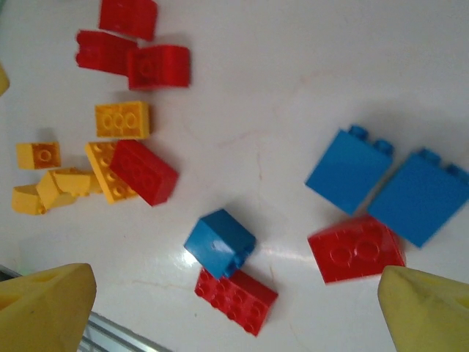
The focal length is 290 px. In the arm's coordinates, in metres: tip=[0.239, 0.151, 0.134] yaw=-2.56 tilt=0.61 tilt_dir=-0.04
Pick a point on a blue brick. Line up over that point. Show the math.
Blue brick: at (422, 196)
Going straight down, the gripper lands at: (323, 205)
Error right in the image ≈ 0.055 m
Error up in the image ≈ 0.018 m
Image right, in the arm's axes = (cos(yaw), sin(yaw)) = (cos(-2.56), sin(-2.56)) = (-0.836, -0.549)
Image up, in the arm's axes = (-sin(yaw), cos(yaw)) = (0.549, -0.836)
Move = error right × image right + error up × image up = 0.055 × (-0.836, -0.549) + 0.018 × (0.549, -0.836) = (-0.036, -0.045) m
Goal = tip + move = (0.239, 0.151) + (-0.036, -0.045) = (0.203, 0.106) m
Length of the move = √((-0.036)² + (-0.045)²) = 0.058 m
Already lined up (within 0.02 m)? 0.058 ≥ 0.02, so no
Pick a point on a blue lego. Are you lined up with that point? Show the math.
Blue lego: at (352, 165)
Going straight down, the gripper lands at: (323, 205)
Error right in the image ≈ 0.022 m
Error up in the image ≈ 0.031 m
Image right, in the arm's axes = (cos(yaw), sin(yaw)) = (cos(-2.56), sin(-2.56)) = (-0.836, -0.549)
Image up, in the arm's axes = (-sin(yaw), cos(yaw)) = (0.549, -0.836)
Move = error right × image right + error up × image up = 0.022 × (-0.836, -0.549) + 0.031 × (0.549, -0.836) = (-0.001, -0.038) m
Goal = tip + move = (0.239, 0.151) + (-0.001, -0.038) = (0.238, 0.113) m
Length of the move = √((-0.001)² + (-0.038)²) = 0.038 m
Lined up (within 0.02 m)? 0.038 ≥ 0.02, so no
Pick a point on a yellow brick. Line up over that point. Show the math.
Yellow brick: at (122, 120)
Going straight down, the gripper lands at: (323, 205)
Error right in the image ≈ -0.175 m
Error up in the image ≈ 0.063 m
Image right, in the arm's axes = (cos(yaw), sin(yaw)) = (cos(-2.56), sin(-2.56)) = (-0.836, -0.549)
Image up, in the arm's axes = (-sin(yaw), cos(yaw)) = (0.549, -0.836)
Move = error right × image right + error up × image up = -0.175 × (-0.836, -0.549) + 0.063 × (0.549, -0.836) = (0.181, 0.043) m
Goal = tip + move = (0.239, 0.151) + (0.181, 0.043) = (0.420, 0.194) m
Length of the move = √(0.181² + 0.043²) = 0.186 m
Already lined up (within 0.02 m)? 0.186 ≥ 0.02, so no
